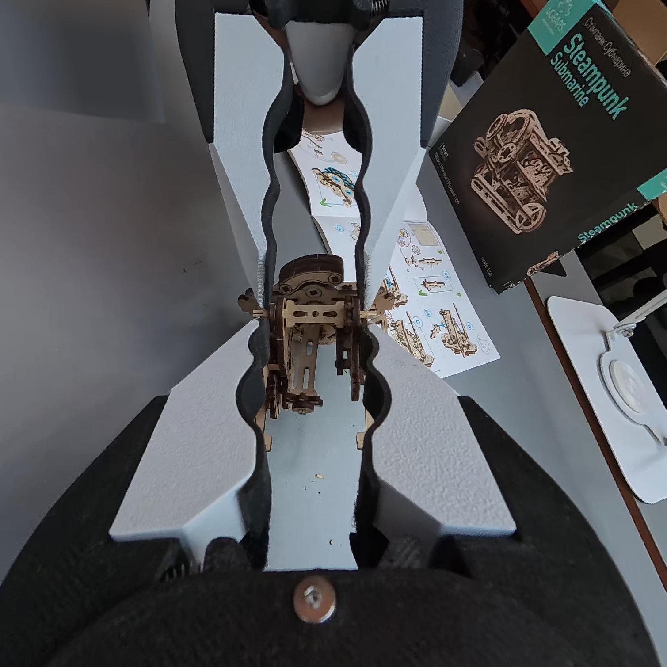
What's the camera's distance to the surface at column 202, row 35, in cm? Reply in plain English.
The surface at column 202, row 35 sits 12.8 cm from the camera.
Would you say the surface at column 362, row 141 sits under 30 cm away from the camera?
Yes.
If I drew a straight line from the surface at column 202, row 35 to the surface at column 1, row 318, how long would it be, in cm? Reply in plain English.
The surface at column 1, row 318 lies at a distance from the surface at column 202, row 35 of about 14.2 cm.
